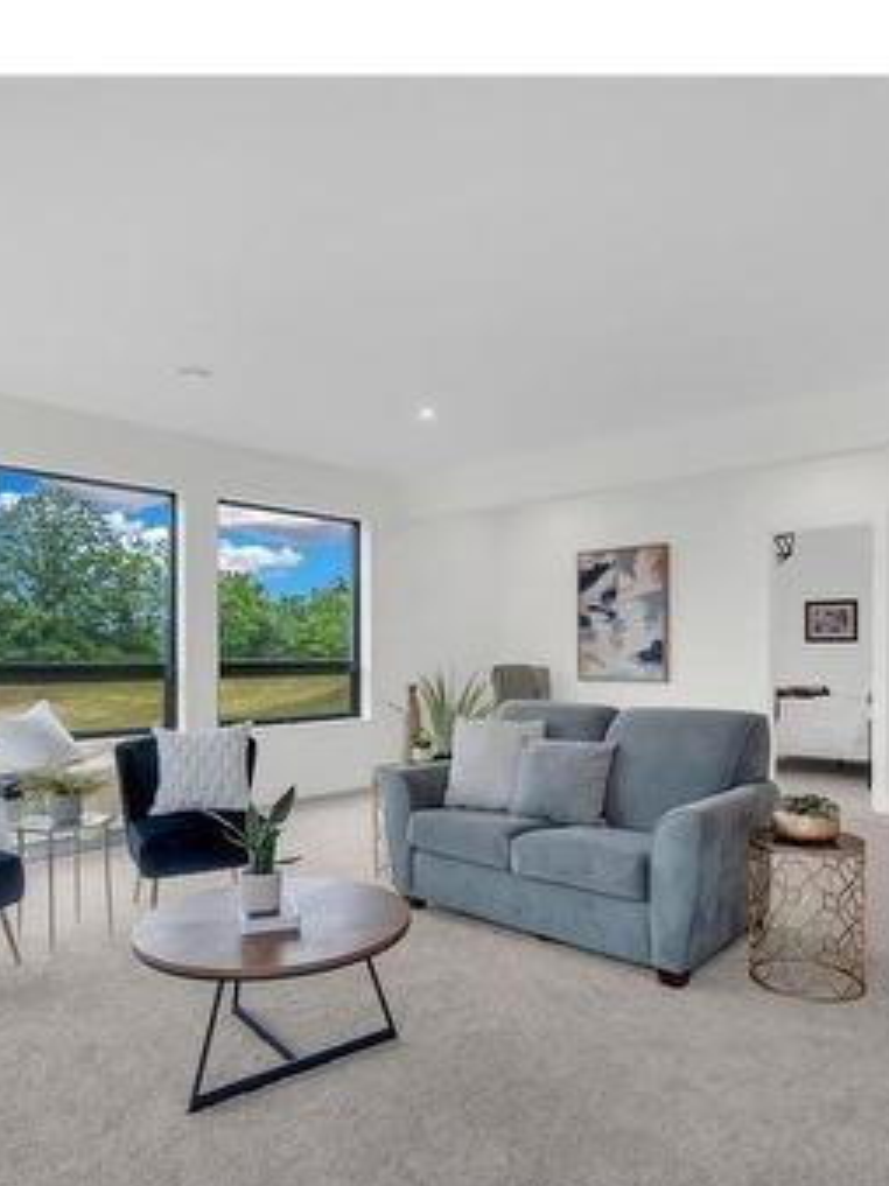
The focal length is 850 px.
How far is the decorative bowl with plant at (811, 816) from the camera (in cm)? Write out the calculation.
Endpoints: (772, 819), (841, 819)
Physical size ≈ 23.2 cm
Apparent size = 841 − 772 = 69 px
Distance = focal length × physical size / apparent size = 850 × 23.2 / 69 = 285.8 cm
